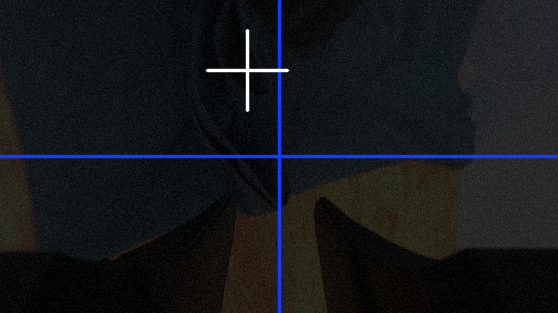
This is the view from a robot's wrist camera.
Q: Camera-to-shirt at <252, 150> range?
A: 23.1 cm
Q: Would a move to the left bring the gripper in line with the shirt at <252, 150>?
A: Yes
